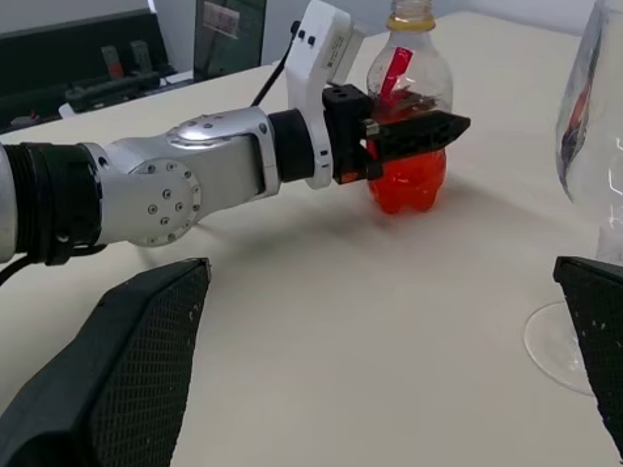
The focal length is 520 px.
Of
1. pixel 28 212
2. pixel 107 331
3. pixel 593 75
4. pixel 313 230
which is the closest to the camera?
pixel 107 331

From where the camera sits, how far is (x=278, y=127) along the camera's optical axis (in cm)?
34.0

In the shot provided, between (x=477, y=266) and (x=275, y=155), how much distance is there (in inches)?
6.02

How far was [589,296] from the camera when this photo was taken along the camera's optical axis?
8.8 cm

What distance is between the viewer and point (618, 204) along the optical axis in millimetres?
198

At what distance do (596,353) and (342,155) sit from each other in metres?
0.278

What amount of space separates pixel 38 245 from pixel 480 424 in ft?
0.809

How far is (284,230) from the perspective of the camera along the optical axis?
1.278ft

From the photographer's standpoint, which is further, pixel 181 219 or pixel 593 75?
pixel 181 219

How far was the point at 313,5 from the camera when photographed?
31.9cm

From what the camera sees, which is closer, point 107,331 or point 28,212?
point 107,331

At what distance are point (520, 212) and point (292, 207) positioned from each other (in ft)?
0.580

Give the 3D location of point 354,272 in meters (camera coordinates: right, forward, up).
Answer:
(0.029, 0.342, -0.026)

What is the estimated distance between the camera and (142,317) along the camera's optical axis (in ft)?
0.235

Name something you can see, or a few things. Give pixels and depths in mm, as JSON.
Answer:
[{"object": "bottle", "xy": [410, 107], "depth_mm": 351}]

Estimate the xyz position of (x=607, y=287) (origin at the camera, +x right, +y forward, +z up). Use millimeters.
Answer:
(49, 82, -9)

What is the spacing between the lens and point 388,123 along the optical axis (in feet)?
1.149

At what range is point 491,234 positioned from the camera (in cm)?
36.4
